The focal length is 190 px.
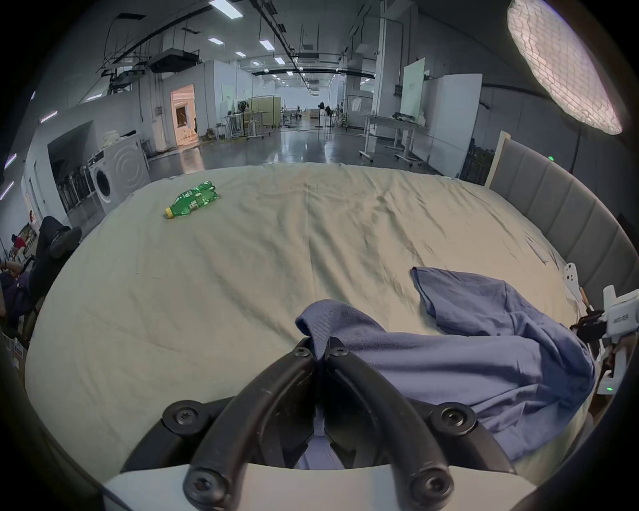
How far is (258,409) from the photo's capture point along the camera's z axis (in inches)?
1.86

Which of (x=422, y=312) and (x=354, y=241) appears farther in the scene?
(x=354, y=241)

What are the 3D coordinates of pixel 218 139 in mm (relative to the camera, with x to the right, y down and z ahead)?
(-3037, -3530, 4481)

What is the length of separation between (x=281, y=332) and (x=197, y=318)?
0.397 feet

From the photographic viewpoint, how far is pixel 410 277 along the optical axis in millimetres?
291

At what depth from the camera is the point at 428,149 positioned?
2.735 meters

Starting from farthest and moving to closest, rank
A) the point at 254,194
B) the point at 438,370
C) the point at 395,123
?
1. the point at 395,123
2. the point at 254,194
3. the point at 438,370

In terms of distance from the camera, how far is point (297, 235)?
0.361 metres

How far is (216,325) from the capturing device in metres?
0.214

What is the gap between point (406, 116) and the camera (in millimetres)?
2492

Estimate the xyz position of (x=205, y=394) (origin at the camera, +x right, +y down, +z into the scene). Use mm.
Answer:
(-126, 153, 148)

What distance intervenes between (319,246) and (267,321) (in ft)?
0.540

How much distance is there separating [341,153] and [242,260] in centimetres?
329.9

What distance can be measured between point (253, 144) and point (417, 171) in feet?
11.379

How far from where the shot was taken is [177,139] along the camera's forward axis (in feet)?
14.543

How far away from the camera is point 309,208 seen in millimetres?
442

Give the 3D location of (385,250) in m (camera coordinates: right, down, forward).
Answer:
(0.122, -0.012, 0.340)

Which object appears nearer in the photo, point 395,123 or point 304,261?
point 304,261

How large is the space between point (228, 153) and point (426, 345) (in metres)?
4.152

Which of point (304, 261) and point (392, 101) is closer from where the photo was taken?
point (304, 261)

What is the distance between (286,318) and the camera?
232 millimetres

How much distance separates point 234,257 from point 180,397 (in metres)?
0.234

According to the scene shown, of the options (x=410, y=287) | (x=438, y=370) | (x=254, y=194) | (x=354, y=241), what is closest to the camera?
(x=438, y=370)
